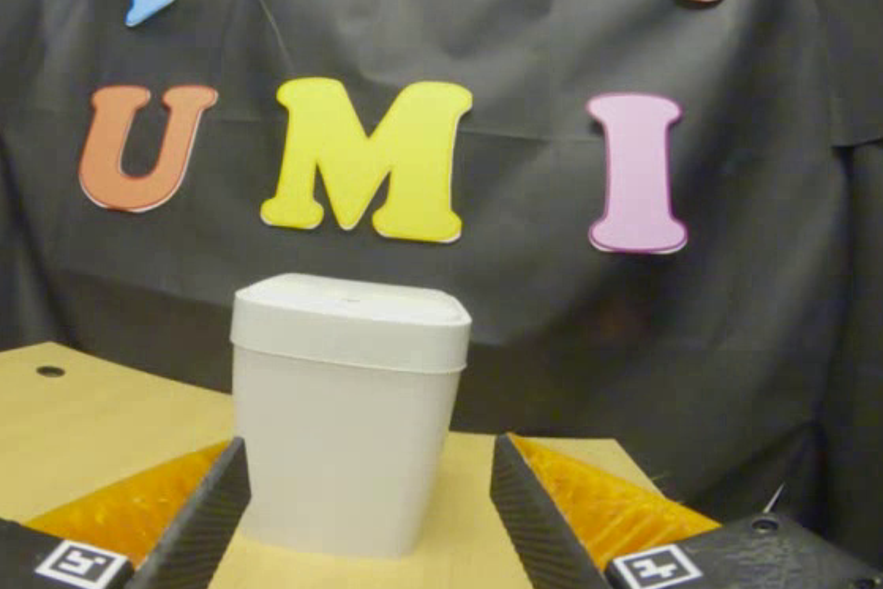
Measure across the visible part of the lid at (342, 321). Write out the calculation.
True size ≈ 18.8 cm
Edges: (234, 309), (468, 336)
Size in the image = √((468 - 234)² + (336 - 309)²) = 236 px
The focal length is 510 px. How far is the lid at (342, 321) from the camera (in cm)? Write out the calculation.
Depth = focal length × true size / size in the image = 510 × 18.8 / 236 = 40.6 cm
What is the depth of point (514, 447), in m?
0.140
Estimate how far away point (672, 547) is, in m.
0.063
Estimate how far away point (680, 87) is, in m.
0.707
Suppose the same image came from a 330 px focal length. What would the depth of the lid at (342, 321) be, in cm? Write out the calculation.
Depth = focal length × true size / size in the image = 330 × 18.8 / 236 = 26.3 cm
